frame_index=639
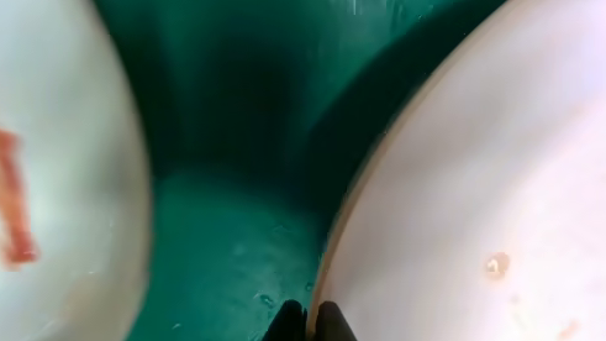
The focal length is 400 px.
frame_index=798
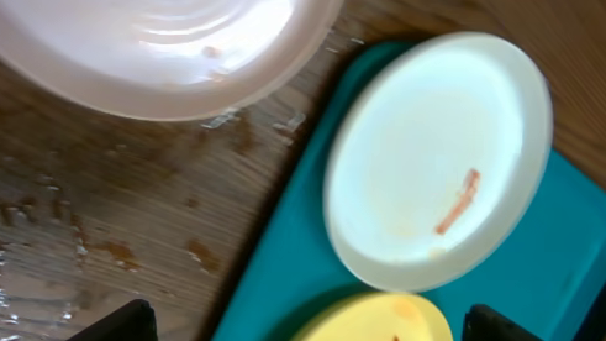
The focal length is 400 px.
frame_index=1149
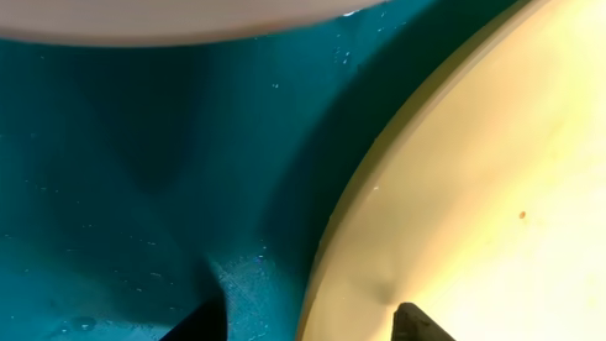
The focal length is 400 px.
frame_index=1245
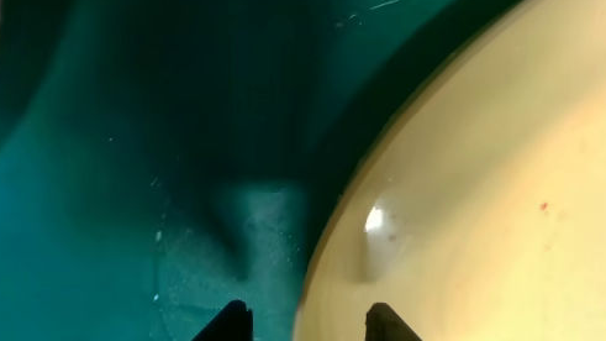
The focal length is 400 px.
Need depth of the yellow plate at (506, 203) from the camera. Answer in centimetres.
10.1 centimeters

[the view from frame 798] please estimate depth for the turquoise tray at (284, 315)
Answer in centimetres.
28.2 centimeters

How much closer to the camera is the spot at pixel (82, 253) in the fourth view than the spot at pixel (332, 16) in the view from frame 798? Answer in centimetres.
12.6 centimeters

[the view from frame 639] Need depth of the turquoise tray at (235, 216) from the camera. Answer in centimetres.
11.7 centimeters

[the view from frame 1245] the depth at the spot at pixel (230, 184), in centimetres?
9.2 centimeters

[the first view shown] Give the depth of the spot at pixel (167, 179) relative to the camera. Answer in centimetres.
11.2 centimeters

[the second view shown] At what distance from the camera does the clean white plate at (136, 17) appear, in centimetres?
19.3 centimeters

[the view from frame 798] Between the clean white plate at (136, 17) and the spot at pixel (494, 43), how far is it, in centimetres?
20.4 centimeters

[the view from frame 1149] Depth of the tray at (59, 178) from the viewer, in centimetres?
7.6 centimeters

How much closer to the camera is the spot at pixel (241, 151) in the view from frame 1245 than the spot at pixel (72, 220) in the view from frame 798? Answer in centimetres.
12.2 centimeters

